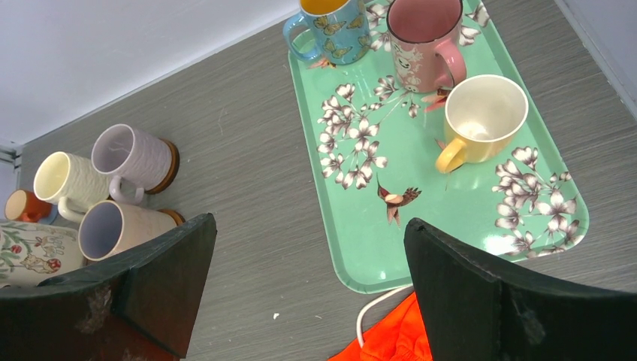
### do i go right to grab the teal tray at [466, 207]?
Yes

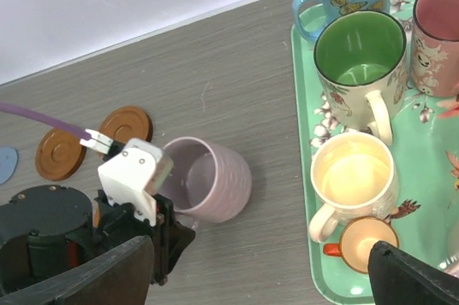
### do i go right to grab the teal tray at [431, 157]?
Yes

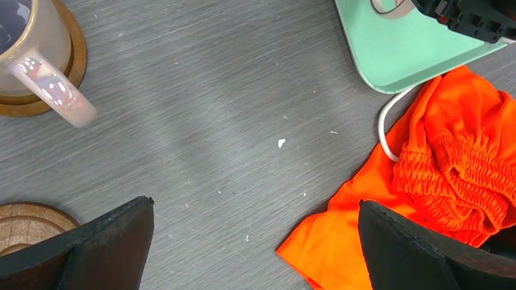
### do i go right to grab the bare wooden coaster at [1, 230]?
No

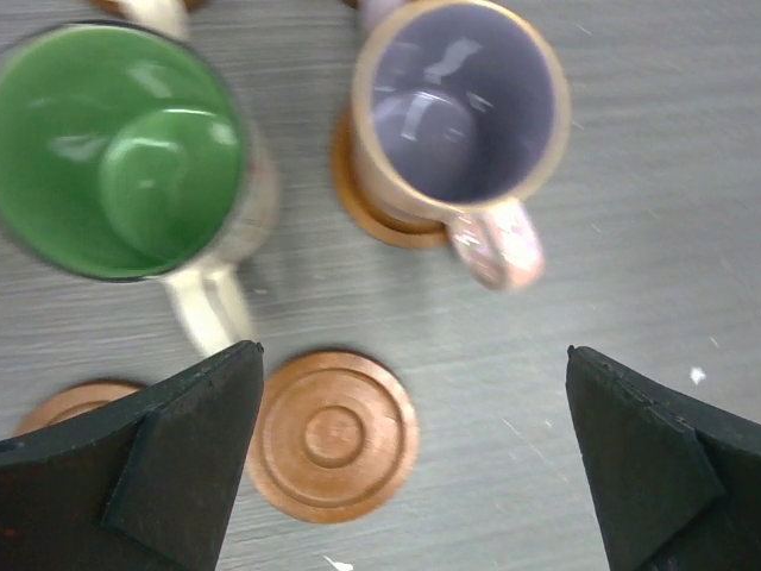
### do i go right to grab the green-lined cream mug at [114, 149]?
No

